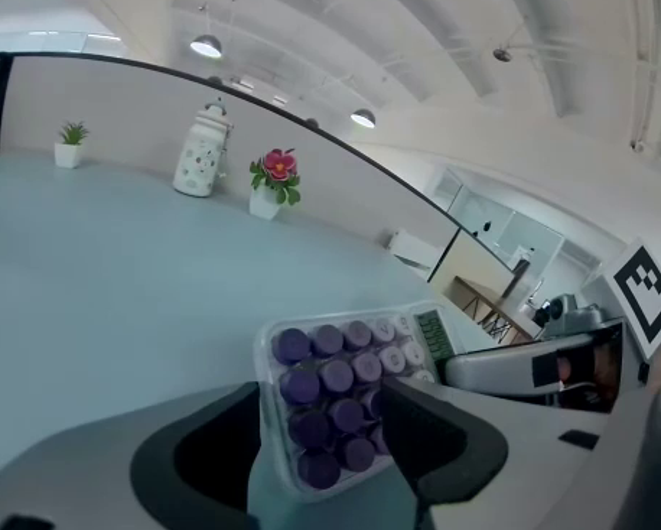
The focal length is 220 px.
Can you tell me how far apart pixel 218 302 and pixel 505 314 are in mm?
1387

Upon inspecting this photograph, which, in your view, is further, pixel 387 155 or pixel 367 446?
pixel 387 155

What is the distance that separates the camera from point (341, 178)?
2.134 ft

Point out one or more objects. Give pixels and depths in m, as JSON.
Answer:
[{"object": "calculator", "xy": [341, 393], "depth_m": 0.092}]

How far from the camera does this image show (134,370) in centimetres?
9.0

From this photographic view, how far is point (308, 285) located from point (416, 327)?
16.9cm

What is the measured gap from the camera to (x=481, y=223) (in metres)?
4.543

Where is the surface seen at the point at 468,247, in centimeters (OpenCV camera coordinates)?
(83.6, -11.1, 121.2)

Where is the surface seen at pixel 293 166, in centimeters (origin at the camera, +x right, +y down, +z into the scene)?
(-7.0, -19.2, 40.2)

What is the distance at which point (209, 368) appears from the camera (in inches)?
4.70

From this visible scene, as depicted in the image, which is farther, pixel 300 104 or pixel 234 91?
pixel 300 104

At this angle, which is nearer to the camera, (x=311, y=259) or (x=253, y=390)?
(x=253, y=390)

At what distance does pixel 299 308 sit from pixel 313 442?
0.517 ft

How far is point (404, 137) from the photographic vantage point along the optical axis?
432.5cm

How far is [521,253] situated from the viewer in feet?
12.432

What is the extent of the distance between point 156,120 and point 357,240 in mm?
626

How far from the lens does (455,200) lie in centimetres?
475.3

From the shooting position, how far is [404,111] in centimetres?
432.4
